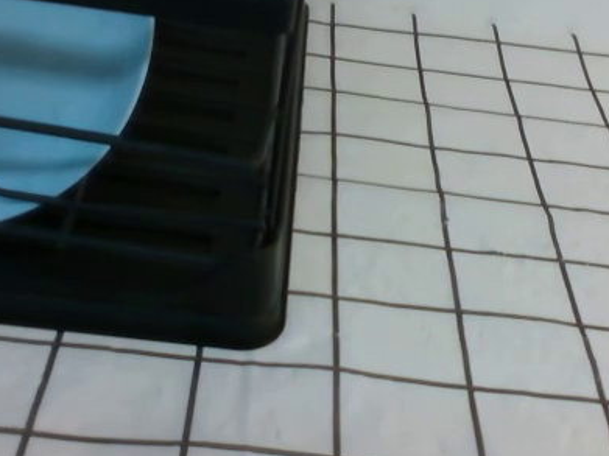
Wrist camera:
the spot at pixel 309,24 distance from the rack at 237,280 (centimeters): 27.6
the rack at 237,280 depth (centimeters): 36.9
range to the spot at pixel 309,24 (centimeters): 59.9
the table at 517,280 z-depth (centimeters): 42.0
